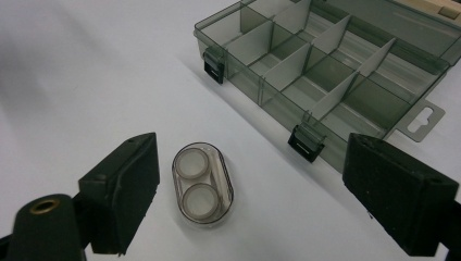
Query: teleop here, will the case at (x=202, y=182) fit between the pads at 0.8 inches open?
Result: no
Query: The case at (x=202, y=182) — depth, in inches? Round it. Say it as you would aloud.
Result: seven inches
